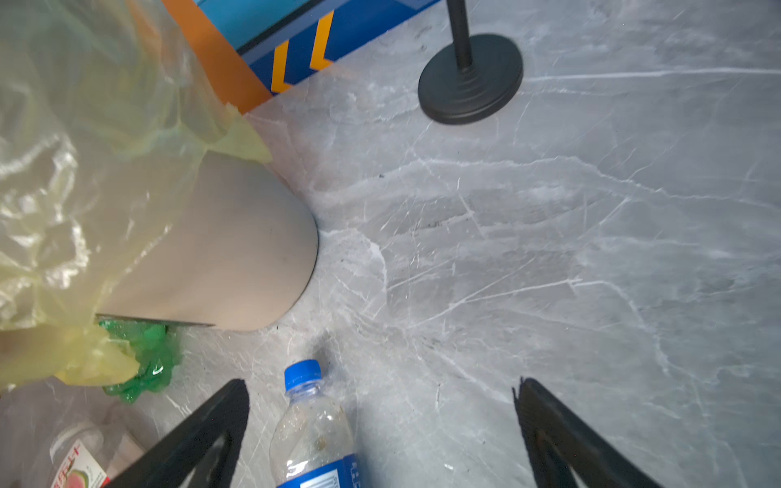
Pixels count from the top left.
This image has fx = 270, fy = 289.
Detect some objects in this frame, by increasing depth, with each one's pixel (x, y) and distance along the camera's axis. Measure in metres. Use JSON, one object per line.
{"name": "clear plastic bottle", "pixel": [312, 444], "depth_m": 0.191}
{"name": "beige trash bin", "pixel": [243, 251], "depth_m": 0.220}
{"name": "clear plastic bottle", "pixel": [86, 454], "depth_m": 0.281}
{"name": "black stand", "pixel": [470, 79], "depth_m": 0.296}
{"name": "green plastic bag", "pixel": [155, 345], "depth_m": 0.323}

